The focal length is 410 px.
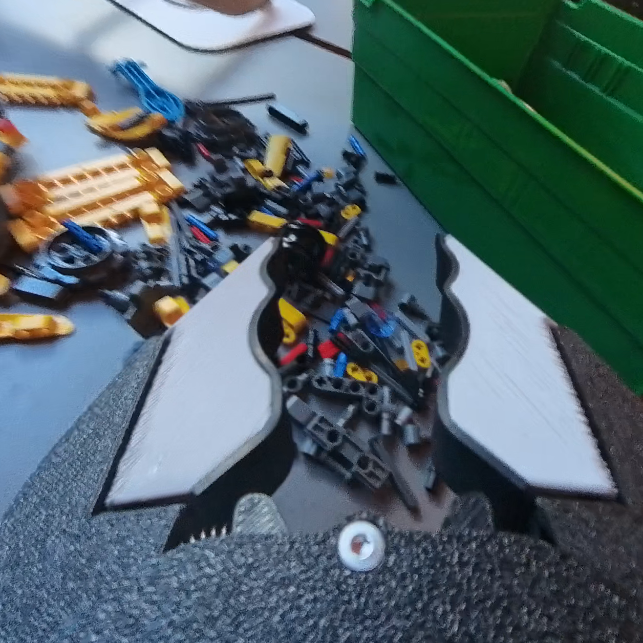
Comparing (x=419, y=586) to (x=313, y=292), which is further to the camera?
(x=313, y=292)

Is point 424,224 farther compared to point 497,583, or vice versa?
point 424,224

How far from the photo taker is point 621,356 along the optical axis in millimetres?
175

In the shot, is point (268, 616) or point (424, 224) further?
point (424, 224)

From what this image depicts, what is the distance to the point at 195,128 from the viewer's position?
0.300 metres

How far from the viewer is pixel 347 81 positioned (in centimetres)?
37.6

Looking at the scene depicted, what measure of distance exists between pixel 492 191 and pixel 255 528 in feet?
0.679

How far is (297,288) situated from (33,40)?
1.147 ft

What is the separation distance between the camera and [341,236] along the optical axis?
0.251 metres

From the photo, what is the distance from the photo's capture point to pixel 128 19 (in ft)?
1.314

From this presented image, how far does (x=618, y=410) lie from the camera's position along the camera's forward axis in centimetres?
7.1

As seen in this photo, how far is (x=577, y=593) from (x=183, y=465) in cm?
5.6

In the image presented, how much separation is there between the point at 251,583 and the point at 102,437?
0.125ft

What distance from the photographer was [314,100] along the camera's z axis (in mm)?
350

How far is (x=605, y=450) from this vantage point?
6.5 centimetres

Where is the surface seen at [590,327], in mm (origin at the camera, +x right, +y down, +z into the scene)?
(130, 2, 185)

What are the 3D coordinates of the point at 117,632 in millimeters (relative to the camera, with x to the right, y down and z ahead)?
(-21, 33, 51)

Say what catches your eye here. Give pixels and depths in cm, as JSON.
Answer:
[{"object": "green bin", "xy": [564, 174], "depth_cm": 16.4}]
